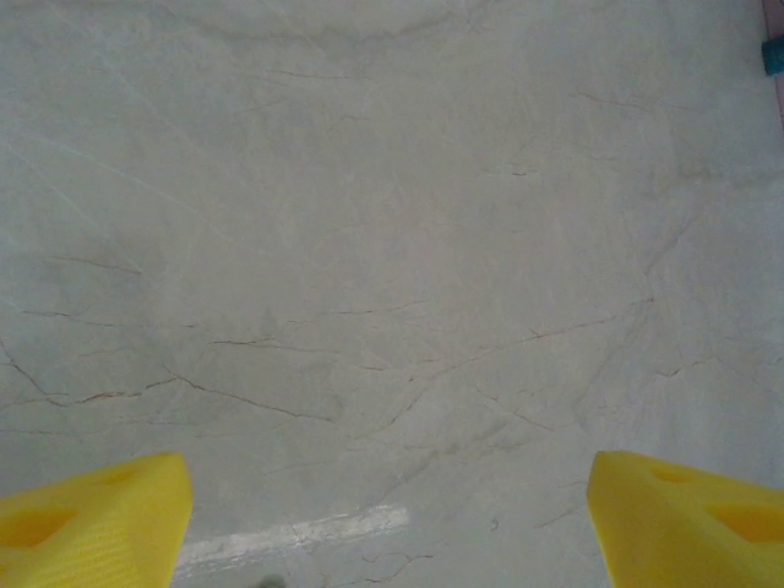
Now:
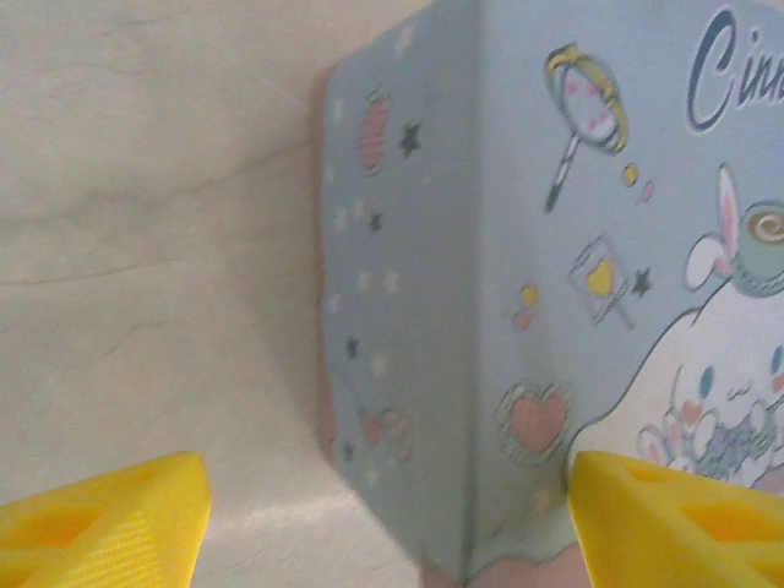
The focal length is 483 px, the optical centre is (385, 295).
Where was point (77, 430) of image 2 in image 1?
[311, 178]
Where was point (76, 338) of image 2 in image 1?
[315, 116]
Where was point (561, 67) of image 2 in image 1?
out of view
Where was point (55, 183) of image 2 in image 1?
[312, 18]
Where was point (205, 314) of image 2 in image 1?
[384, 119]
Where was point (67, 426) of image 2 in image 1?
[306, 173]
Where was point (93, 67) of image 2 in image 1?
out of view
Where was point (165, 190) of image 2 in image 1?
[367, 35]
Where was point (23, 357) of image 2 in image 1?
[288, 120]
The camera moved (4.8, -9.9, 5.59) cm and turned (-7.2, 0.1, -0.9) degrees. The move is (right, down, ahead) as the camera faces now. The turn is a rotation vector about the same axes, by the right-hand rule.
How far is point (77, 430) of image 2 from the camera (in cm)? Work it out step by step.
Match in image 1: (311, 178)
Lens distortion: small
With the camera's turn undone = (311, 178) rotated by (7.2, -0.1, 0.9) degrees = (310, 110)
Parallax in y = 110 - 430 = -320 px
Pixels from centre = 110 - 295 = -185 px
Depth = (focal length * move down - pixels from centre * move ahead) / parallax = (483 * (-9.9) - (-185) * 5.59) / (-320) = (-4781.7 - (-1034.15)) / (-320) = -3747.55 / (-320) = 11.7 cm
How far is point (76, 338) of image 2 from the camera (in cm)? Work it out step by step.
Match in image 1: (315, 116)
Lens distortion: small
With the camera's turn undone = (315, 116) rotated by (7.2, -0.1, 0.9) degrees = (314, 42)
Parallax in y = 42 - 338 = -296 px
Pixels from centre = 42 - 295 = -253 px
Depth = (focal length * move down - pixels from centre * move ahead) / parallax = (483 * (-9.9) - (-253) * 5.59) / (-296) = (-4781.7 - (-1414.27)) / (-296) = -3367.43 / (-296) = 11.4 cm
